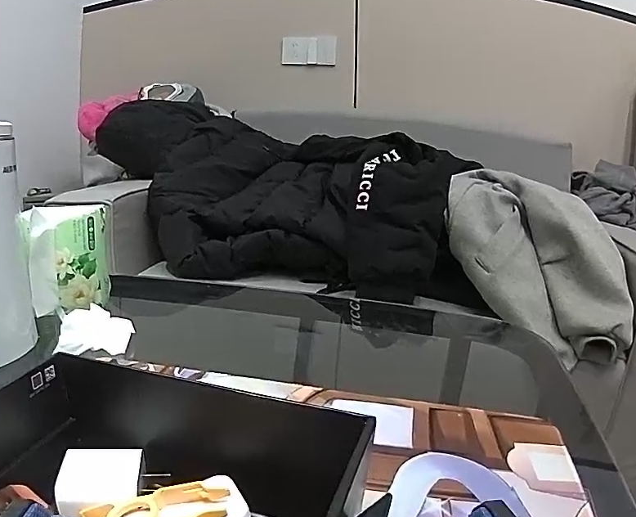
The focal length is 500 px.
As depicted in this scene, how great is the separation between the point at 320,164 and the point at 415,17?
0.679 meters

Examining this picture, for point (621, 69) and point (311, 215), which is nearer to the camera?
point (311, 215)

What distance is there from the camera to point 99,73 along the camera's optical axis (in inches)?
65.82

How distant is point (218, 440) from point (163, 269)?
83.0 centimetres

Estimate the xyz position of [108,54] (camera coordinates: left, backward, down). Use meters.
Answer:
(0.738, -1.652, -0.799)

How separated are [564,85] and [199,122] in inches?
41.73

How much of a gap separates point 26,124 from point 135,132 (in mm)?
613

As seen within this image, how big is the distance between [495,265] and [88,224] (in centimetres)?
64.4

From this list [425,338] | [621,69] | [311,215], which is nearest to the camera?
[425,338]

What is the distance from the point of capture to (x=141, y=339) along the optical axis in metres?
0.462

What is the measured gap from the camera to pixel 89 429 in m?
0.244

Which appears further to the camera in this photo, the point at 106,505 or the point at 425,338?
the point at 425,338

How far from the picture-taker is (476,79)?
140.3 cm

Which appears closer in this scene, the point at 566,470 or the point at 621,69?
the point at 566,470

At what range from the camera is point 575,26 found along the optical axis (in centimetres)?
128.3

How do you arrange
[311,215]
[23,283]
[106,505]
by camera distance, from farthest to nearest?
[311,215], [23,283], [106,505]

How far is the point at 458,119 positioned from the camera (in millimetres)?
1440

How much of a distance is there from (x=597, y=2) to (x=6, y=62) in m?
1.847

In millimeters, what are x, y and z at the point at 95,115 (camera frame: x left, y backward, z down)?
(649, -1375, -461)

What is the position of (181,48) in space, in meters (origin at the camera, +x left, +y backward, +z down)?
(0.440, -1.593, -0.748)

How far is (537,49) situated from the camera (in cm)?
133.2

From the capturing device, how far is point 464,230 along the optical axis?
0.855 m

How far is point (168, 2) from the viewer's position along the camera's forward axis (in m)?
1.575
